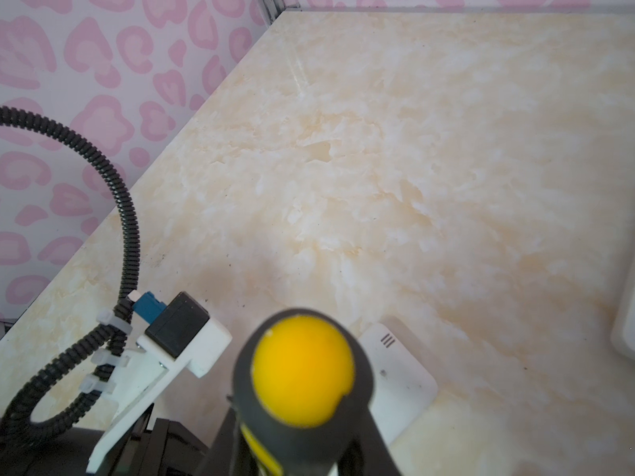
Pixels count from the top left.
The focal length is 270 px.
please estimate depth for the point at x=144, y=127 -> 17.9 inches.
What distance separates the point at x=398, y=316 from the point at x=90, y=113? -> 20.4 inches.
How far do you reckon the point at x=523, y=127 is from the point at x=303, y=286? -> 8.9 inches.
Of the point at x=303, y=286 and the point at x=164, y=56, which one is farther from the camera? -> The point at x=164, y=56.
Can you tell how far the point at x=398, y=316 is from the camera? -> 8.2 inches.
